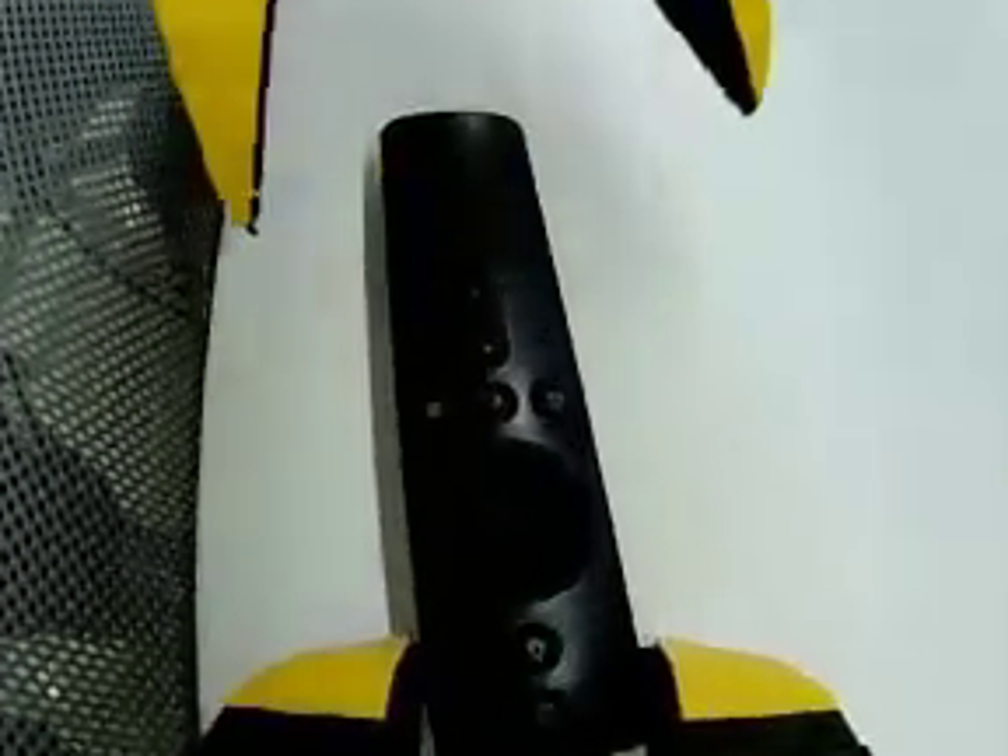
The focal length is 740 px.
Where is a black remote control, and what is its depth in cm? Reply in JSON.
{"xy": [533, 670], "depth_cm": 11.6}
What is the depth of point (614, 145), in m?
0.207
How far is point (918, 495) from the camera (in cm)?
14.7
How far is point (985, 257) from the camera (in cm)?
18.4
